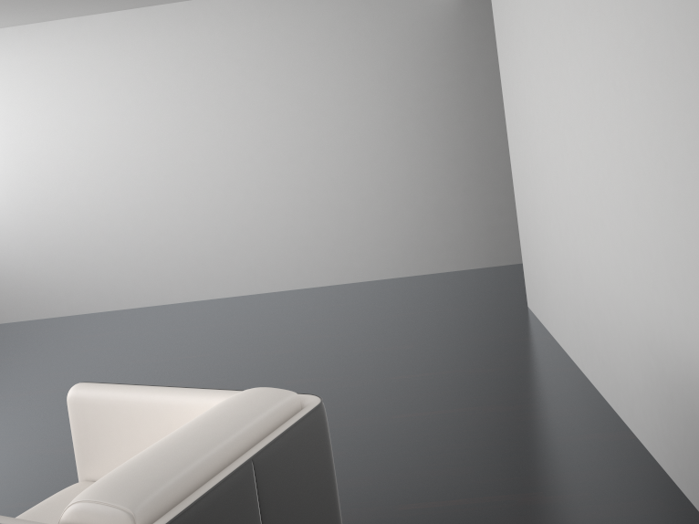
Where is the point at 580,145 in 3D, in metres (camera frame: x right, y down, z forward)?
(0.96, -0.49, 3.37)

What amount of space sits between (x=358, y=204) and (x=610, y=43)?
4.00 m

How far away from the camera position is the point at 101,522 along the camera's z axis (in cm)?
154

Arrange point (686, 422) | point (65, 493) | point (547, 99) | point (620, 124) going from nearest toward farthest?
point (65, 493)
point (686, 422)
point (620, 124)
point (547, 99)

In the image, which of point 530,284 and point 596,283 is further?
point 530,284

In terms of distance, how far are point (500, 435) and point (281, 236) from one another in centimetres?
364

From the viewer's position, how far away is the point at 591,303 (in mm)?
3609

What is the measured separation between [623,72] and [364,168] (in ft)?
13.2

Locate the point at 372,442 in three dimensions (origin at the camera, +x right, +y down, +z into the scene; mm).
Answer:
(94, 745, 3475)

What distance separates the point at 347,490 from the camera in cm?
307

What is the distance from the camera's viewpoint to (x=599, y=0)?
280cm

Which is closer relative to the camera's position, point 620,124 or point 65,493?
point 65,493

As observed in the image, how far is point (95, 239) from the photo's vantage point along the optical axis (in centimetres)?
676

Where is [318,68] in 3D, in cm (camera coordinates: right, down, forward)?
(-25, -159, 646)

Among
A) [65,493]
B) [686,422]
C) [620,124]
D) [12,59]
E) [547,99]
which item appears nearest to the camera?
[65,493]

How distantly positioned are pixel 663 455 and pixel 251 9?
189 inches

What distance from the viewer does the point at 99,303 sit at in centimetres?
686

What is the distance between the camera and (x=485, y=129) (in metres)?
6.51

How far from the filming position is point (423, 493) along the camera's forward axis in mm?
2978

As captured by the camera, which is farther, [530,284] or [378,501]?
[530,284]

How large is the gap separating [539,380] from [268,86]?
3.59 m

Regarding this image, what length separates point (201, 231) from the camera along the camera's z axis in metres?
6.73

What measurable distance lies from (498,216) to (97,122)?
343 centimetres
